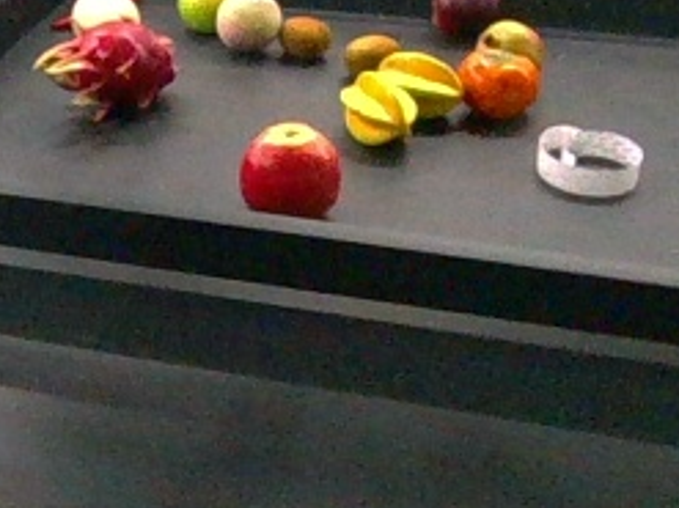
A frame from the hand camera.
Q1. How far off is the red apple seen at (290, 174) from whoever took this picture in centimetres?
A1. approx. 97.8 cm

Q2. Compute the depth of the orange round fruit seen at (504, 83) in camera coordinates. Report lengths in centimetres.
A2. approx. 116.0 cm

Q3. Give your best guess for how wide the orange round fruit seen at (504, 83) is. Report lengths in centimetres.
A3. approx. 8.1 cm

